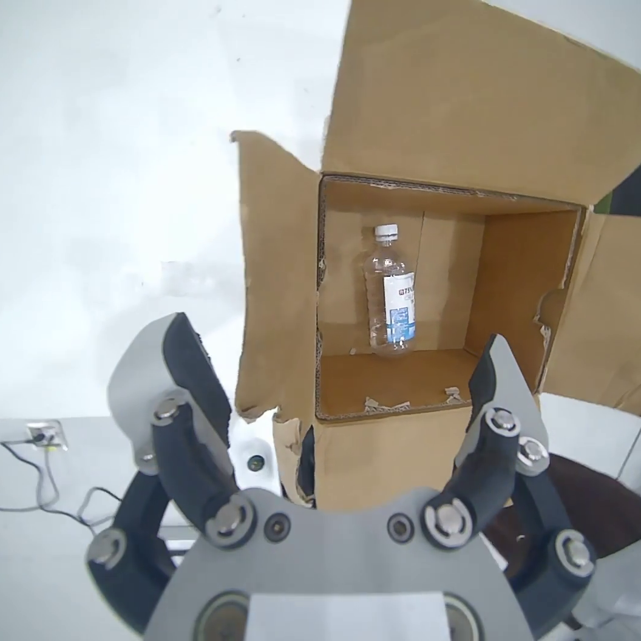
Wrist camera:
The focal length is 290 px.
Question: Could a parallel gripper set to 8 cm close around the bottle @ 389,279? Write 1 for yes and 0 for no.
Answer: 1

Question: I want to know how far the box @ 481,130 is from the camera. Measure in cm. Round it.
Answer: ~21 cm

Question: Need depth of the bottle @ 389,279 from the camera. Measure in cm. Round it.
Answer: ~37 cm

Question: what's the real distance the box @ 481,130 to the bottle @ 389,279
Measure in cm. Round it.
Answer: ~19 cm

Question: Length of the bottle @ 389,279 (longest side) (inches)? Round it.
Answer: ~7 in

